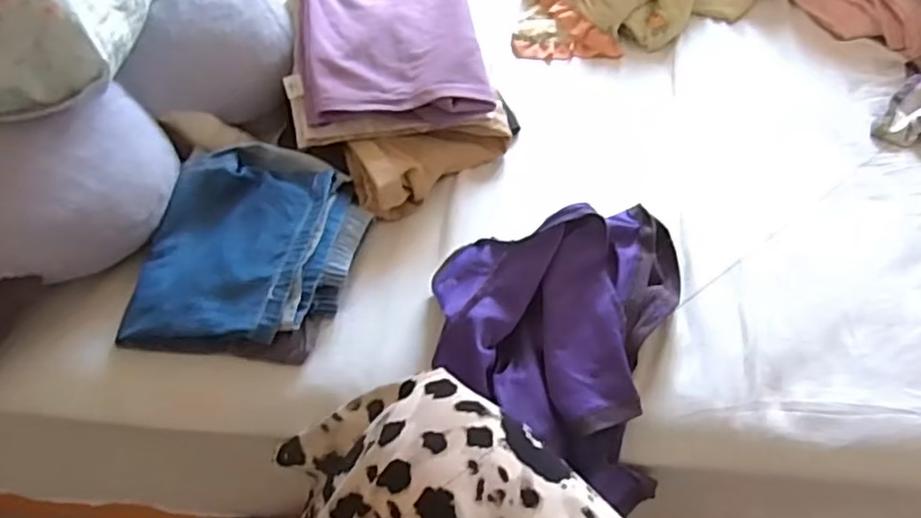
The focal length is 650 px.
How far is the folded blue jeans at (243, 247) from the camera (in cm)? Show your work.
Opposite edges: (285, 148), (204, 352)
True span ~ 21.6 cm
Apparent span = sqrt((285 - 204)**2 + (352 - 148)**2) = 219 px
Depth = focal length * true span / apparent span = 650 * 21.6 / 219 = 64.1 cm
